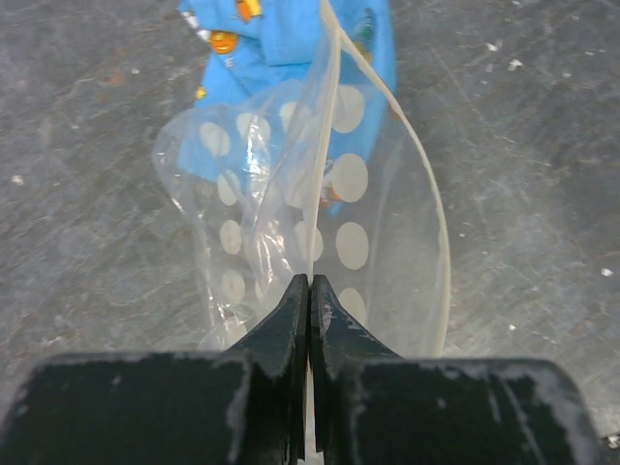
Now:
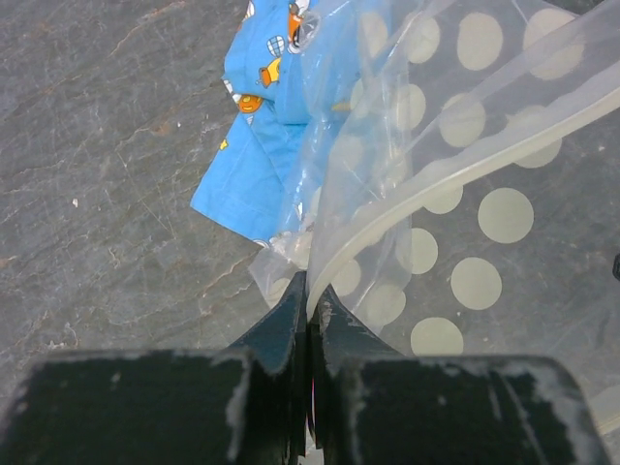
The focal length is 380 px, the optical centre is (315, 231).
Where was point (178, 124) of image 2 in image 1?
[134, 71]
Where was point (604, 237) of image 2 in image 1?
[569, 154]
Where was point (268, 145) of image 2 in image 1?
[258, 91]
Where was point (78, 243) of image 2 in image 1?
[41, 227]
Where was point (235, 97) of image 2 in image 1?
[203, 34]
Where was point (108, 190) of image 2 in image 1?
[60, 160]
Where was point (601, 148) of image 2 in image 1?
[567, 75]
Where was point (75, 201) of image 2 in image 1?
[17, 178]
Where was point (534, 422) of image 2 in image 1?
on the gripper
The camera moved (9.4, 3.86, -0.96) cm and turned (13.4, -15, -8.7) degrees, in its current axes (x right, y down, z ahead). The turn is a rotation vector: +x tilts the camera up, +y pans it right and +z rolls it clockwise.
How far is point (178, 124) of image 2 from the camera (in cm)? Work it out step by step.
In image 1: (134, 71)
Lens distortion: small
With the camera's turn undone = (134, 71) rotated by (-13.4, 15, 8.7) degrees = (268, 161)
Parallax in x = 268 − 178 = 90 px
Pixels from centre = 268 − 315 = -47 px
Depth = (focal length × move right − pixels from centre × move ahead) ÷ parallax = (380 × 9.4 − (-47) × (-0.96)) ÷ 90 = (3572 − 45.12) ÷ 90 = 3526.88 ÷ 90 = 39.2 cm
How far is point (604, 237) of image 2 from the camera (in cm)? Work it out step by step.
In image 1: (569, 154)
Lens distortion: small
With the camera's turn undone = (569, 154) rotated by (-13.4, 15, 8.7) degrees = (749, 294)
Parallax in x = 749 − 604 = 145 px
Pixels from centre = 749 − 315 = 434 px
Depth = (focal length × move right − pixels from centre × move ahead) ÷ parallax = (380 × 9.4 − 434 × (-0.96)) ÷ 145 = (3572 − (-416.64)) ÷ 145 = 3988.64 ÷ 145 = 27.5 cm
